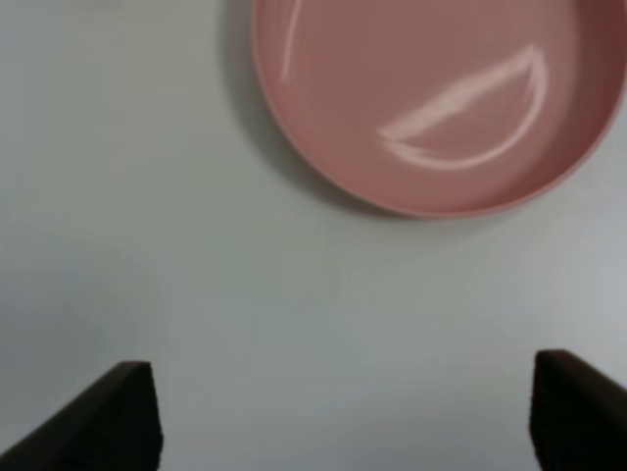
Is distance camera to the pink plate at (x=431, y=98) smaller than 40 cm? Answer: Yes.
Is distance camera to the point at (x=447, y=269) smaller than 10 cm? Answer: No.
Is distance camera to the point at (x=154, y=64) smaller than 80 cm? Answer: Yes.
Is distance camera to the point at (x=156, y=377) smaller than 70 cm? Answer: Yes.
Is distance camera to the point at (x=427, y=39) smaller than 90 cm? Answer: Yes.
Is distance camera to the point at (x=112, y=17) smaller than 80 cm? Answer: Yes.
